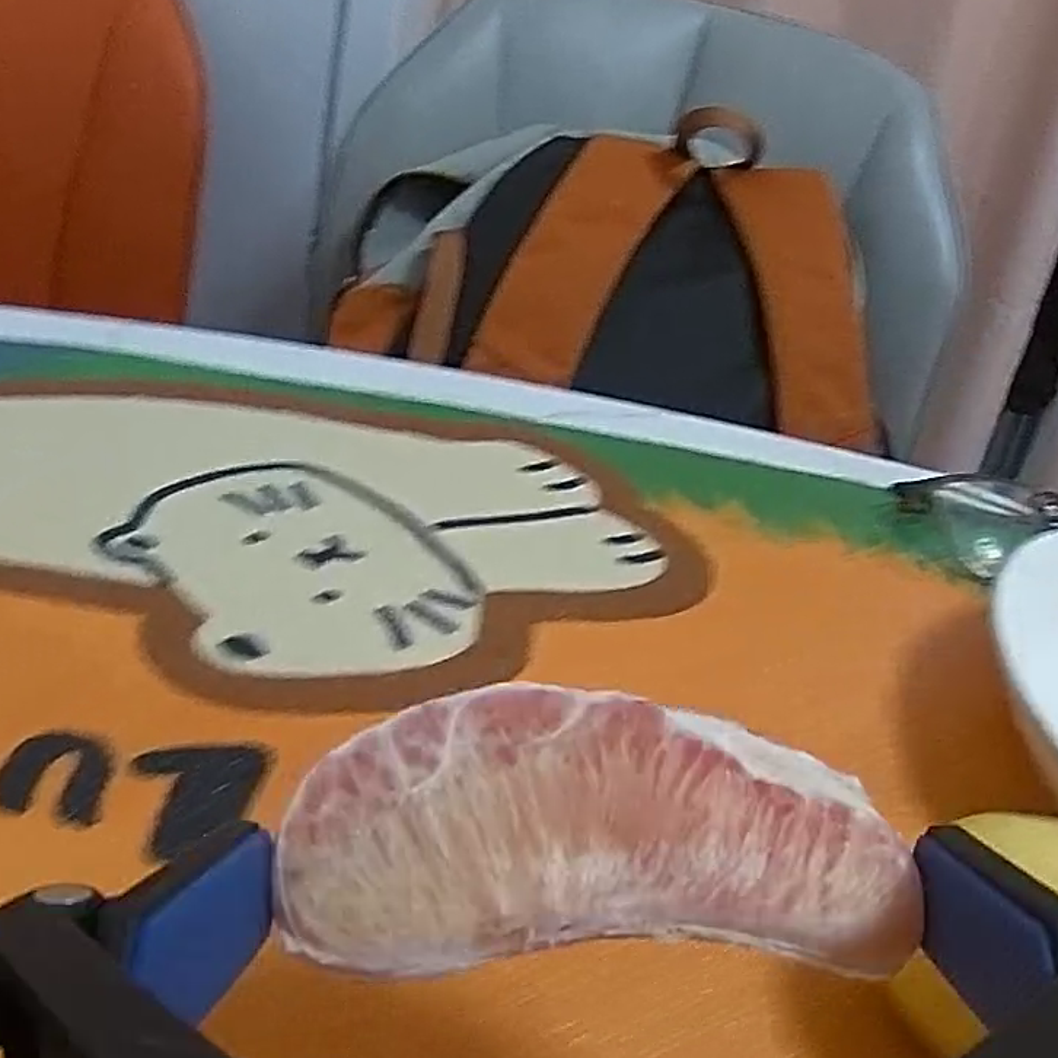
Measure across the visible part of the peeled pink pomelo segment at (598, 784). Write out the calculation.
Real size ≈ 3.4 cm
Edge pixels: (598, 692), (598, 936)
Size in the image = 936 - 692 = 244 px
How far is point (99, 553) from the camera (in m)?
0.313
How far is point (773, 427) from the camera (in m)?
0.666
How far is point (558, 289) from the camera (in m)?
0.666
